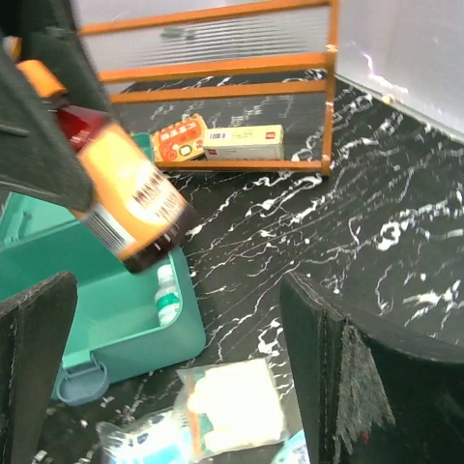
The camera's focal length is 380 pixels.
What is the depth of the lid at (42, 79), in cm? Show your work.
Real size ≈ 1.7 cm
Endpoints: (28, 60), (54, 94)
Size in the image = √((54 − 28)² + (94 − 60)²) = 43 px
Distance from the camera = focal length × real size ÷ size in the image = 380 × 1.7 ÷ 43 = 15.0 cm
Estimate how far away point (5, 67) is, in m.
0.133
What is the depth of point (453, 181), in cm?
48.1
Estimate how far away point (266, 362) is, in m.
0.407
